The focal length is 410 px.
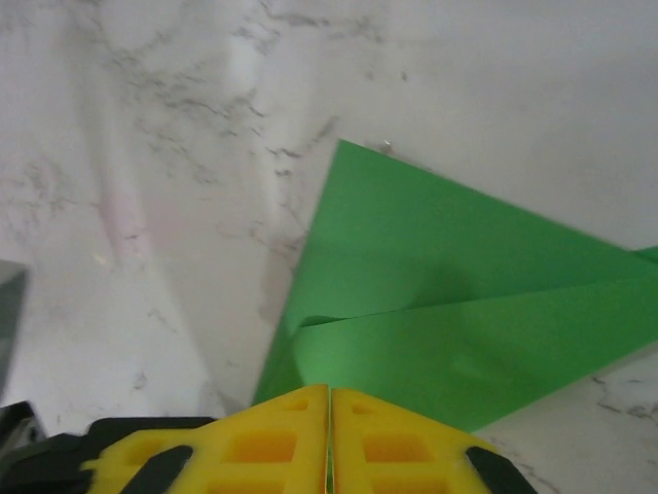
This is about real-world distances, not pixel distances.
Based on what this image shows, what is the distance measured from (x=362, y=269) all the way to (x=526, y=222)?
0.04 meters

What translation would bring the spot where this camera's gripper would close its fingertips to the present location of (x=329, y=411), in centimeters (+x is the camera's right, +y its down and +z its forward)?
(0.0, -0.4, -1.2)

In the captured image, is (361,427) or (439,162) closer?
(361,427)

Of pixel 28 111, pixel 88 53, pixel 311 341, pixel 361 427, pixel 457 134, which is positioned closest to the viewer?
pixel 361 427

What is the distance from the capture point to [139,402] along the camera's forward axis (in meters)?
0.20

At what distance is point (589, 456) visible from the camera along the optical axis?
0.08m

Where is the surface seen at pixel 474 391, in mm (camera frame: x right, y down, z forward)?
(35, 34, 96)

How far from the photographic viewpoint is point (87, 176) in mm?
228

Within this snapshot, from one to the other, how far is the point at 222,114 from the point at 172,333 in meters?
0.10

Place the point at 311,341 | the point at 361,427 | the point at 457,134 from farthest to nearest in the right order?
the point at 311,341 → the point at 457,134 → the point at 361,427

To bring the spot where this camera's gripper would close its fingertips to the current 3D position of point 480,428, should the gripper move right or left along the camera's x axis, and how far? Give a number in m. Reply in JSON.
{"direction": "right", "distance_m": 0.036}

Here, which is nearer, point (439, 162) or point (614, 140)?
point (614, 140)

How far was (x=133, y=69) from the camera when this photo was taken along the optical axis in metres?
0.20

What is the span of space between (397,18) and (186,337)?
0.14 m

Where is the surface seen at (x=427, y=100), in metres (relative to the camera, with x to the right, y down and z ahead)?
(0.025, -0.039, 0.104)

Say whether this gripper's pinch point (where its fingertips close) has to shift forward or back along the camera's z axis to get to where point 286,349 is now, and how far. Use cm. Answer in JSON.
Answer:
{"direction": "forward", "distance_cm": 4.1}

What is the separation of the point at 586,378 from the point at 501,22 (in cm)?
8.1

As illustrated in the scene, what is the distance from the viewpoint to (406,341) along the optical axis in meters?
0.11

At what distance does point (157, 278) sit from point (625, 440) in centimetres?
17.5

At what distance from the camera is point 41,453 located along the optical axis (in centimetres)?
11.2

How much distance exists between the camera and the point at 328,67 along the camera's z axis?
12.3 cm

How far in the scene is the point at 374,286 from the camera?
0.11m

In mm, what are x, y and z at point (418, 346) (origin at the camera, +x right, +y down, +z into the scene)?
(23, 25, 105)

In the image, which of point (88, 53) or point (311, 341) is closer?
point (311, 341)

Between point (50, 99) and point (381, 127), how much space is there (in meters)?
0.25

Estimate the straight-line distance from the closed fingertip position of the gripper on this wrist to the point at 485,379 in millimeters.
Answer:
37

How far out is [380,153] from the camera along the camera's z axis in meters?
0.11
